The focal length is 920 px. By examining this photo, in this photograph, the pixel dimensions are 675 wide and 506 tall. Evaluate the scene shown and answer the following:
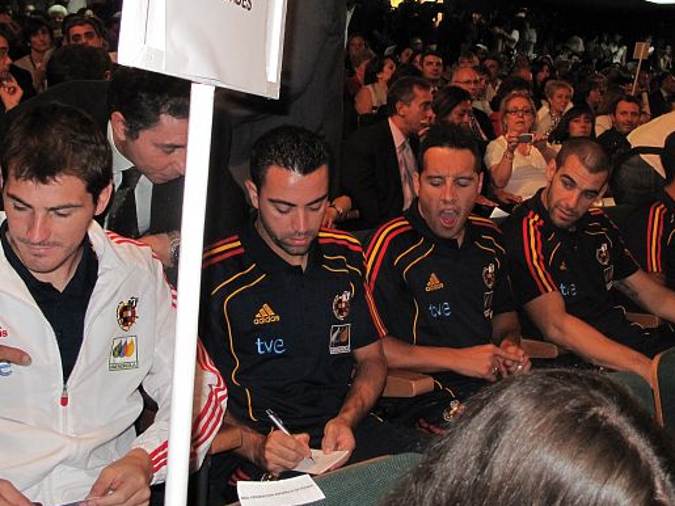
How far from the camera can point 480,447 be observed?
888 millimetres

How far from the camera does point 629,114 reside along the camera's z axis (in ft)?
22.8

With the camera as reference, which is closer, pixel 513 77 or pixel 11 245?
pixel 11 245

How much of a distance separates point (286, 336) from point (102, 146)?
2.46 feet

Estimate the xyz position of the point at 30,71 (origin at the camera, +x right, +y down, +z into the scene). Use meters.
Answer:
(-2.01, -1.19, 6.04)

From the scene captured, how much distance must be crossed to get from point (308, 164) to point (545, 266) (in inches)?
45.3

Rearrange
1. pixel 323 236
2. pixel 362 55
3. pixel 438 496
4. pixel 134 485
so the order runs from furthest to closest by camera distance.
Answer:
pixel 362 55, pixel 323 236, pixel 134 485, pixel 438 496

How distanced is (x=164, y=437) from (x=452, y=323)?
3.92ft

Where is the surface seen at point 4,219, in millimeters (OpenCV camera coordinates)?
(-678, -69, 1894)

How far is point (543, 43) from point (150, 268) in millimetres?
16227

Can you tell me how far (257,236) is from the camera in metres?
2.47

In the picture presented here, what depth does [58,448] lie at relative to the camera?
182cm

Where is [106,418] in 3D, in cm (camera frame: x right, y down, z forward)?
(-47, 34, 191)

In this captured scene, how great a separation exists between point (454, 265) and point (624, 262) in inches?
37.2

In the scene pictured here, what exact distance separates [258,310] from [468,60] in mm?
6950

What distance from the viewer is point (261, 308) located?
2406 millimetres

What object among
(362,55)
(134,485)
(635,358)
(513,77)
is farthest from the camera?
(362,55)

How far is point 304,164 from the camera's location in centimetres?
240

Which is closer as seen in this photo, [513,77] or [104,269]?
[104,269]

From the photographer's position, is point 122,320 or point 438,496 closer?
point 438,496

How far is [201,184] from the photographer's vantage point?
4.13 ft

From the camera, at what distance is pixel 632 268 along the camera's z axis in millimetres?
3502

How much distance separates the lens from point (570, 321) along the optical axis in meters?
3.10
